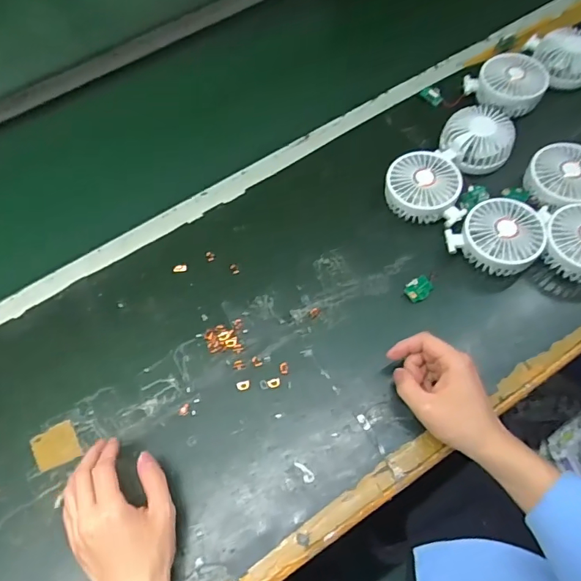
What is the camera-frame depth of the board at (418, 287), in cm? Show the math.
Opposite edges: (407, 298), (430, 280)
Physical span parallel to the image plane: about 3.3 cm
Span in the image = sqrt((430 - 407)^2 + (298 - 280)^2) = 29 px
Focal length: about 480 px
Depth = focal length * physical span / span in the image = 480 * 3.3 / 29 = 54.6 cm
